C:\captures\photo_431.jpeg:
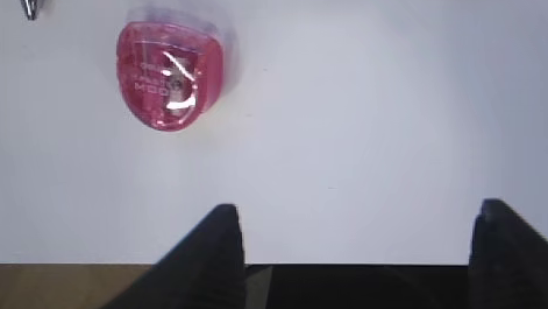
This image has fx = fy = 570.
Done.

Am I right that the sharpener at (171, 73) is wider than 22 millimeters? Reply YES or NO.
YES.
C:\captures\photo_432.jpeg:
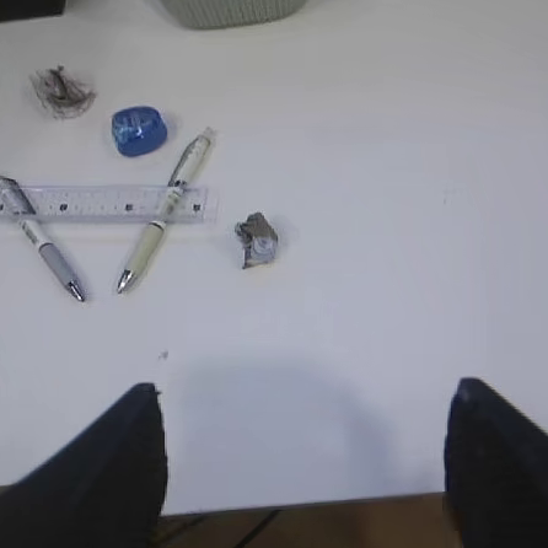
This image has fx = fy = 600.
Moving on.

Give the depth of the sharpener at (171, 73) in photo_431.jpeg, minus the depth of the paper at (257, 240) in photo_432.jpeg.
-173 millimeters.
